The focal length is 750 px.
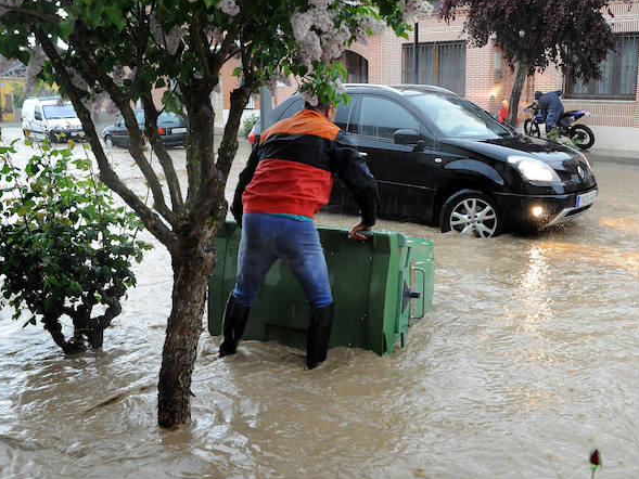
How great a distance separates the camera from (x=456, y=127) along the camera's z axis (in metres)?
8.46

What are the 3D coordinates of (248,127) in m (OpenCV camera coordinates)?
(-2.26, -3.62, 24.51)

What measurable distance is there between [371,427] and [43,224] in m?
2.38

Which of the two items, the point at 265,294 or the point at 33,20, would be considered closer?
the point at 33,20

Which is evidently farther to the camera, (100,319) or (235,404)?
(100,319)

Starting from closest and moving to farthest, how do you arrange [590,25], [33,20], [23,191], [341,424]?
[33,20], [341,424], [23,191], [590,25]

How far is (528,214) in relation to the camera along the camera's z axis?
7.78 m

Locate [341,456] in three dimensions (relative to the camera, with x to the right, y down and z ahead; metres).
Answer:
(0.10, 1.02, 3.48)

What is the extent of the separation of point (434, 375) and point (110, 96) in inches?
94.5

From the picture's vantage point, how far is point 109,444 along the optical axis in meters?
3.70

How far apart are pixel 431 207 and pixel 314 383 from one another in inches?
174

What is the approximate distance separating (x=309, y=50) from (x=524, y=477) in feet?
6.78

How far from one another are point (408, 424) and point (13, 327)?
134 inches

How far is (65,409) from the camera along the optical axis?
419 centimetres

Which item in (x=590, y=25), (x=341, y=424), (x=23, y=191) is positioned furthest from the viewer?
(x=590, y=25)

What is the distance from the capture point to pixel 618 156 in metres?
17.7

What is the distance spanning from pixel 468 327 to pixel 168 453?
2519 mm

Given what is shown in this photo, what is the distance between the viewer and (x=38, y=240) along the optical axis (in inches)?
181

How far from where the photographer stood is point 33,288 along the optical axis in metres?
4.70

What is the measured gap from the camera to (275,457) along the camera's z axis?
11.5 feet

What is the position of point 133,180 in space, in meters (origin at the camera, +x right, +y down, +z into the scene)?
(-3.47, -1.11, 14.39)

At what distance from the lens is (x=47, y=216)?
4.71 meters

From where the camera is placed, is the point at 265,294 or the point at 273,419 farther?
the point at 265,294
